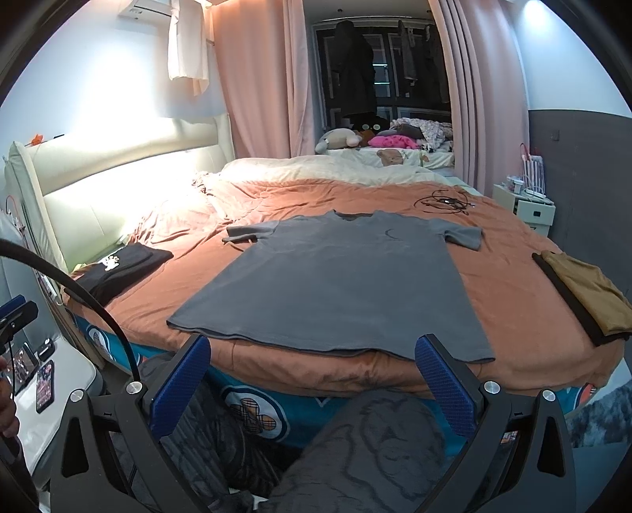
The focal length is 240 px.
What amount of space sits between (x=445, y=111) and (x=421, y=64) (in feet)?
1.645

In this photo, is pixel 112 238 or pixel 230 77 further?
pixel 230 77

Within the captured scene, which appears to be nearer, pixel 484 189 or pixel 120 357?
pixel 120 357

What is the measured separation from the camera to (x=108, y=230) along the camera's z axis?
0.786m

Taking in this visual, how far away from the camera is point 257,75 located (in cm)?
153.5

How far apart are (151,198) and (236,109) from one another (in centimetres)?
117.2

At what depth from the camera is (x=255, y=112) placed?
170.5 centimetres

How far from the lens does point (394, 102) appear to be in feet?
6.763

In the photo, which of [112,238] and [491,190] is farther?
[491,190]

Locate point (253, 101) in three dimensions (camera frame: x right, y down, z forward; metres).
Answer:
(-0.465, -1.284, 1.651)

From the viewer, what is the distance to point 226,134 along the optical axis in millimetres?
1869

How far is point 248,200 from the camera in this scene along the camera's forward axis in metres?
1.242

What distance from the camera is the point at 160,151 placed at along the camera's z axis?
1.153 metres

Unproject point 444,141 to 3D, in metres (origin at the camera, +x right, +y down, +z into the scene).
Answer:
(0.996, -0.919, 1.534)

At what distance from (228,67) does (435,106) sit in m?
1.813

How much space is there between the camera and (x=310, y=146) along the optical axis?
5.517ft

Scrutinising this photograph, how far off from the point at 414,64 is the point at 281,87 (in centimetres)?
119.5
